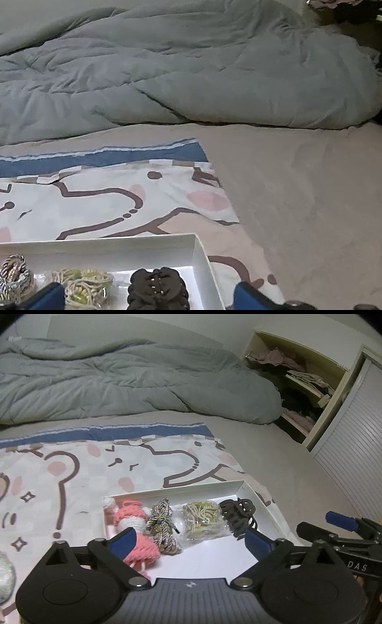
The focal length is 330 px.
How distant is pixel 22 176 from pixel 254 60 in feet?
2.31

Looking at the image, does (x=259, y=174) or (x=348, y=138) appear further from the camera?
(x=348, y=138)

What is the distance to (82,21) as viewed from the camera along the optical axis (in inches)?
38.65

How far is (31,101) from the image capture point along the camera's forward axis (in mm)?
686

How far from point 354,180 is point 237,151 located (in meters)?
0.26

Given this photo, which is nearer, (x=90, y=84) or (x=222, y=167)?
(x=222, y=167)

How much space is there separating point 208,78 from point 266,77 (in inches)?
6.96

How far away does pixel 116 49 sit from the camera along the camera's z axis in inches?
34.03

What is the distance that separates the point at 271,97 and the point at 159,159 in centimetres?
38.8

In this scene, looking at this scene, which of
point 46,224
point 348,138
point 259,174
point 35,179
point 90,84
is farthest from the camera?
point 348,138

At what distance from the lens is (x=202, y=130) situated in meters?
0.77

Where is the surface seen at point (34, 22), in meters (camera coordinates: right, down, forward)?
(-0.517, -0.482, 0.969)

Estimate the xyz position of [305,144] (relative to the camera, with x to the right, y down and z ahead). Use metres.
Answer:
(0.282, -0.033, 0.764)

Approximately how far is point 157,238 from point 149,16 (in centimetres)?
84.7

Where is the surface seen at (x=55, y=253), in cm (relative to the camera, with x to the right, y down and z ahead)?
(-15.4, 11.0, 33.7)

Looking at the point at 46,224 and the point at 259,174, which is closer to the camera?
the point at 46,224

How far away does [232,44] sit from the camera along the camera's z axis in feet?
3.26

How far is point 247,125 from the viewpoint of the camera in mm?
829

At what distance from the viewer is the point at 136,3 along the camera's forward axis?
1.11 m

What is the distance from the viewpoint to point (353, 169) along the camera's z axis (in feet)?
2.20

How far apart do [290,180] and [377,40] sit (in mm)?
927

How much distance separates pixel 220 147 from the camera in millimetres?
696

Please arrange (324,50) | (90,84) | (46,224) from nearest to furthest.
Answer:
(46,224)
(90,84)
(324,50)
